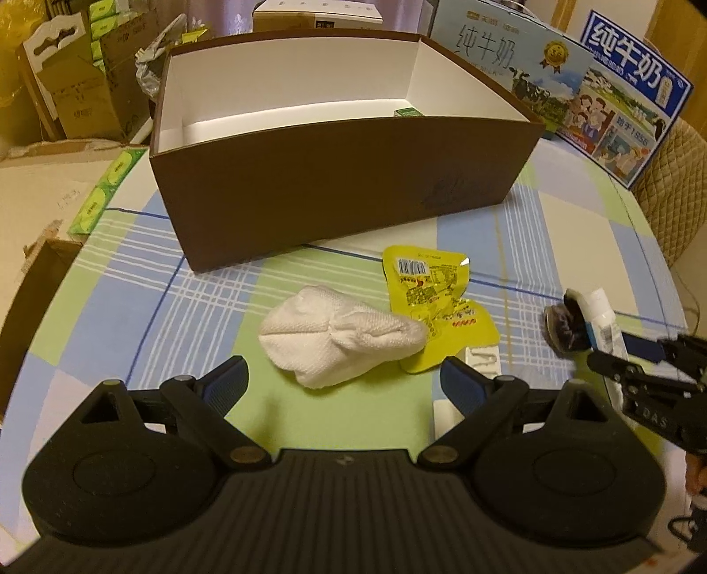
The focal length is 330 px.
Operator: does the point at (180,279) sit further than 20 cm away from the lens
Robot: yes
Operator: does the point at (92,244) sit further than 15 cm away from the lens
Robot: yes
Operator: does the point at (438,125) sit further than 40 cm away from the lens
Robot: no
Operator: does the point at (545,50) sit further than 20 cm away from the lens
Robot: yes
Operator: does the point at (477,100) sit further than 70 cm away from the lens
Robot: no
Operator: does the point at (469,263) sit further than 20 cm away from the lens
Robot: yes
